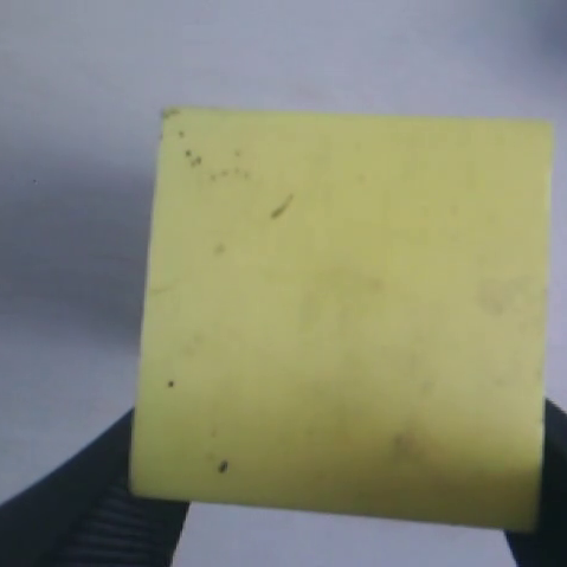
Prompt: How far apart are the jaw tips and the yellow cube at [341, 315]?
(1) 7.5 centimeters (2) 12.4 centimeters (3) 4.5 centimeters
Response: 3

